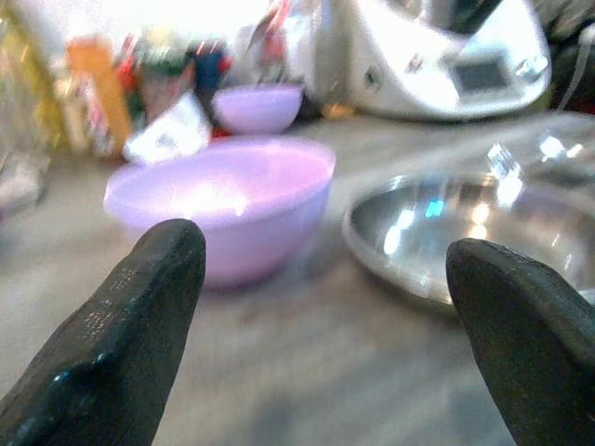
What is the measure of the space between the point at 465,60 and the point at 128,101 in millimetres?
498

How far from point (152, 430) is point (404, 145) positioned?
46.5 cm

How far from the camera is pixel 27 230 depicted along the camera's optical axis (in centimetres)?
32.3

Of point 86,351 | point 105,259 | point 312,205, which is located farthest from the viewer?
point 105,259

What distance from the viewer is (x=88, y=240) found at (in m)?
0.298

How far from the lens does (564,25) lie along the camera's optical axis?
766 millimetres

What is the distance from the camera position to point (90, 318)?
0.200ft

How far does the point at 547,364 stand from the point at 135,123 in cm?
55.8

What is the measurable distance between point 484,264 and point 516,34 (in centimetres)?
68.3

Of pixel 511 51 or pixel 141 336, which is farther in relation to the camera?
pixel 511 51

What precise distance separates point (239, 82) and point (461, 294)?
615 mm

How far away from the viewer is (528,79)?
0.592m

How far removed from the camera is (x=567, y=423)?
0.061 m

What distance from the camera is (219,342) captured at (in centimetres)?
19.0

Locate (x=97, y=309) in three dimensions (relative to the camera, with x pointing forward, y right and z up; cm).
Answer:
(6.2, -3.4, -1.4)

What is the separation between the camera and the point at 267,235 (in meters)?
0.209

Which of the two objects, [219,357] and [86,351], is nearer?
[86,351]

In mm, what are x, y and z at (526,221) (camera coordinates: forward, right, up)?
(255, 153, 2)

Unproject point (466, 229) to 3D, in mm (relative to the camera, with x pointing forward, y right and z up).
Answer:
(257, 113, -4)

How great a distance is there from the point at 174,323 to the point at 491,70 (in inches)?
25.58

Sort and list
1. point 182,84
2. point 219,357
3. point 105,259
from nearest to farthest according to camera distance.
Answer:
point 219,357 < point 105,259 < point 182,84

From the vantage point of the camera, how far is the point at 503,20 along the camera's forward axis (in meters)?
0.610

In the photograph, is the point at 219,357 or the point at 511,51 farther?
the point at 511,51
